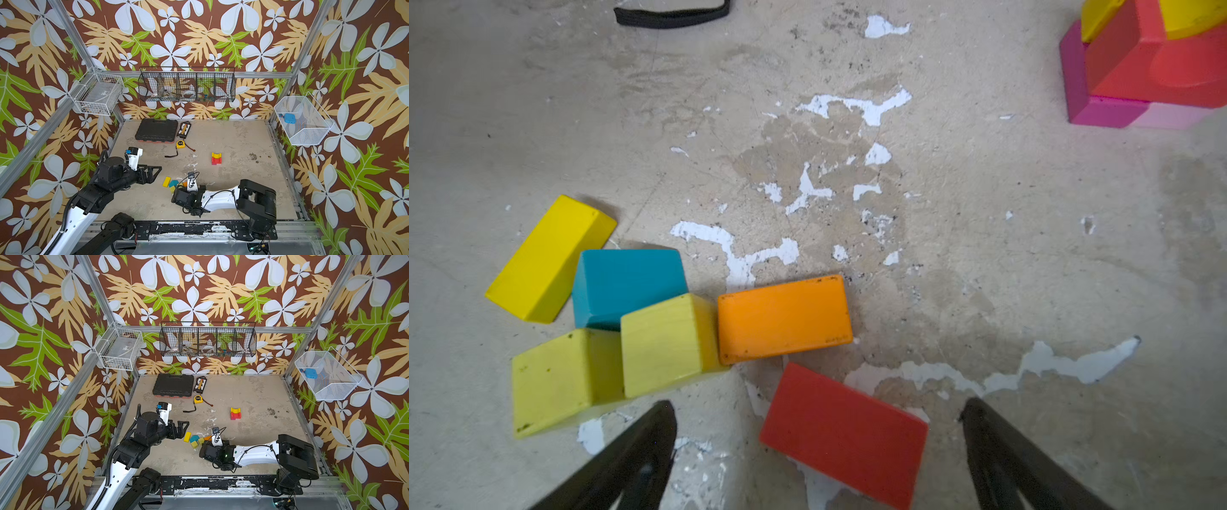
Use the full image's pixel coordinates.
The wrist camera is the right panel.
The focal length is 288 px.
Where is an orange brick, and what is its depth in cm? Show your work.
Pixel: (784, 317)
Opposite edges: (718, 330), (848, 308)
Size in the image = √((848 - 718)² + (330 - 308)²) = 132 px
Real size ≈ 5.7 cm
Depth = focal length · real size / size in the image = 288 · 5.7 / 132 = 12.4 cm
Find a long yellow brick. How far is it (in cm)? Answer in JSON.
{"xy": [551, 258], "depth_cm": 14.1}
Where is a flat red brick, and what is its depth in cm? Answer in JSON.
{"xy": [845, 434], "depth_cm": 10.9}
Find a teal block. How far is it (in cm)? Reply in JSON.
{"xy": [627, 286], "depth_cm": 13.0}
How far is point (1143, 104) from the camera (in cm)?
14.7
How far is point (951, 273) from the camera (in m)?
0.141
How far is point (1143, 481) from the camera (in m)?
0.112
